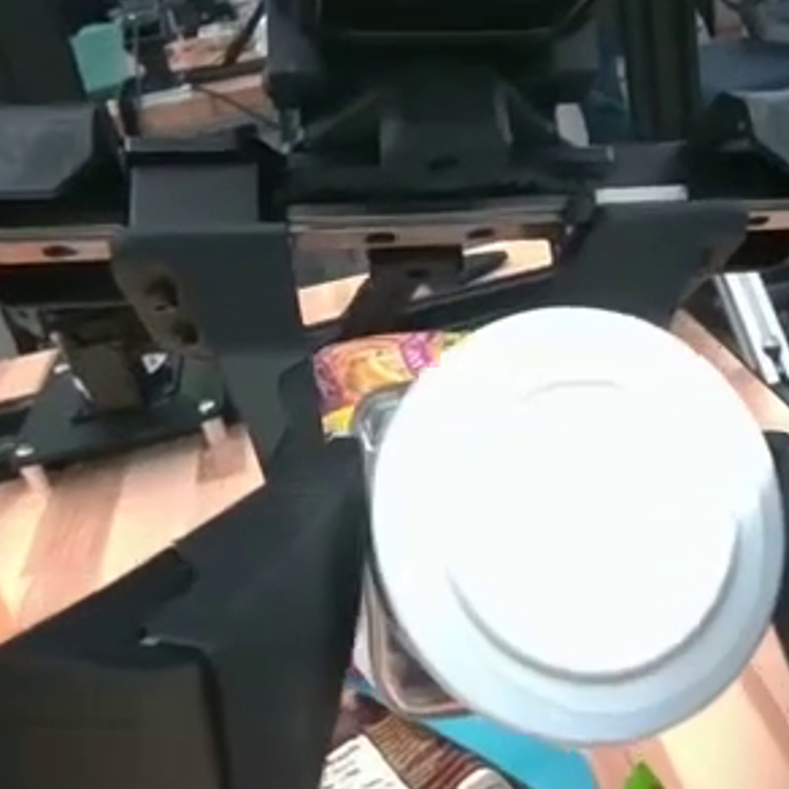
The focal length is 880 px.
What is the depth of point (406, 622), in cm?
8.9
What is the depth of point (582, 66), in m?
0.165
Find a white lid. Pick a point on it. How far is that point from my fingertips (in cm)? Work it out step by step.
Where the fingertips would meet: at (570, 474), depth: about 11.0 cm
White lid: at (571, 514), depth: about 9.1 cm
Ahead = object depth - fingertip depth = 9.1 - 11.0 = -1.9 cm
Right of the fingertips: about -0.2 cm
Down from the fingertips: about 0.1 cm
Total distance = sqrt(ahead^2 + right^2 + down^2) = sqrt((-1.9)^2 + (-0.2)^2 + 0.1^2) = 1.9 cm
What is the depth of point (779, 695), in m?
0.310
